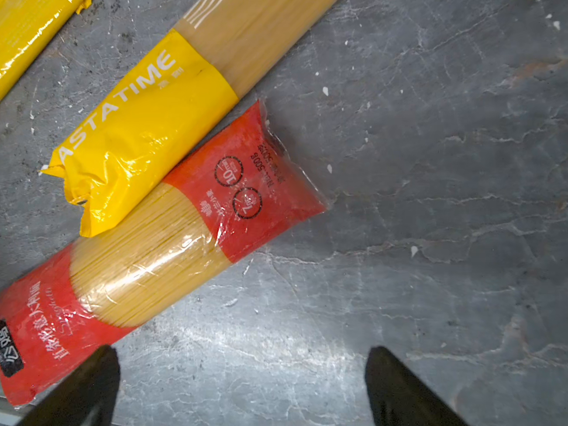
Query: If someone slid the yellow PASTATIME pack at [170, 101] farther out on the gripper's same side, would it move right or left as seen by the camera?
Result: left
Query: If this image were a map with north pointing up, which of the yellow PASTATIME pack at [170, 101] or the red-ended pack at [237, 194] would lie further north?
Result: the yellow PASTATIME pack
